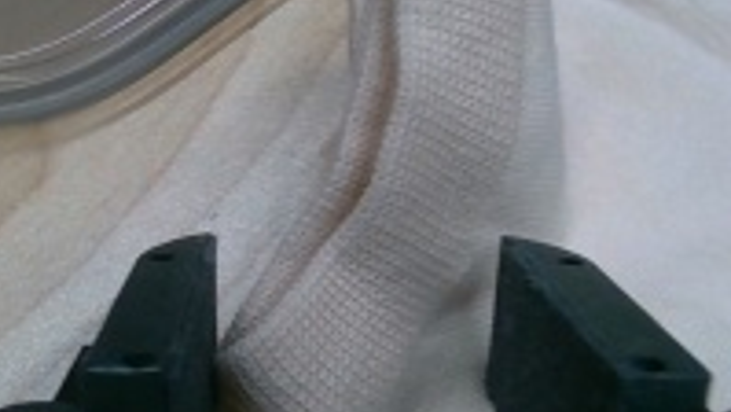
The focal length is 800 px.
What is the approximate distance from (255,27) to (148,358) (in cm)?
8.5

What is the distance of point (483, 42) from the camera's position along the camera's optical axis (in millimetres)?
101

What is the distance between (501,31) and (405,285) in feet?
0.110

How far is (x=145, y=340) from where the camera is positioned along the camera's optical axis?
0.236ft

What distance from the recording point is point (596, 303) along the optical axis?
0.263 ft

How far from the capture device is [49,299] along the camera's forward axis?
110 millimetres

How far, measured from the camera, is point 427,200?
0.101 metres

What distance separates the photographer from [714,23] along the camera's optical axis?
0.141 m

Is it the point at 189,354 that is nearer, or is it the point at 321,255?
the point at 189,354

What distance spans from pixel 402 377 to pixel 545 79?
0.041 m

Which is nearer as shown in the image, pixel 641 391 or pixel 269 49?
pixel 641 391

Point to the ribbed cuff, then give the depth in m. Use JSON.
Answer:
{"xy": [420, 148], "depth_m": 0.100}

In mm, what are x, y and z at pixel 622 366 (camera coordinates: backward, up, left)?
(-70, -14, -22)

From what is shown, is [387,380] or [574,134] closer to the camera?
[387,380]

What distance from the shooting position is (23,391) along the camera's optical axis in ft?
0.337

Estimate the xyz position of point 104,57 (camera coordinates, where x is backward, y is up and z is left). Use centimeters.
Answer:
(-13.1, 2.5, 4.4)

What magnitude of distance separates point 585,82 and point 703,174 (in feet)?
0.076

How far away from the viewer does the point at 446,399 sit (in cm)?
9.2
